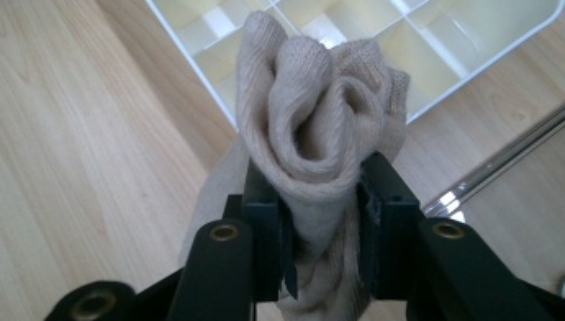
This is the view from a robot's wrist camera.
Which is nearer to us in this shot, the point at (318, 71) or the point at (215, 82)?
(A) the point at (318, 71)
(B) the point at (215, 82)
(A) the point at (318, 71)
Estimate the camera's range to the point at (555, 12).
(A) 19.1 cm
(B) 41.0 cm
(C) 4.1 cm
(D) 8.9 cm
(A) 19.1 cm
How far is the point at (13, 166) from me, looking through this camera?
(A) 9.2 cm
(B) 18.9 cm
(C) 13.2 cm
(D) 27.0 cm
(D) 27.0 cm
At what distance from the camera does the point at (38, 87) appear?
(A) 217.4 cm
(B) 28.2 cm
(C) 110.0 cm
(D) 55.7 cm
(B) 28.2 cm
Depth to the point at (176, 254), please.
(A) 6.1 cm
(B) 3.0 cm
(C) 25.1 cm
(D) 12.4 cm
(C) 25.1 cm
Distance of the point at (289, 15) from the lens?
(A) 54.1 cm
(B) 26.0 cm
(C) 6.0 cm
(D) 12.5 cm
(B) 26.0 cm
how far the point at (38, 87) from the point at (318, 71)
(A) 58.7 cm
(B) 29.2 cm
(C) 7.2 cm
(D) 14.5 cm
(B) 29.2 cm
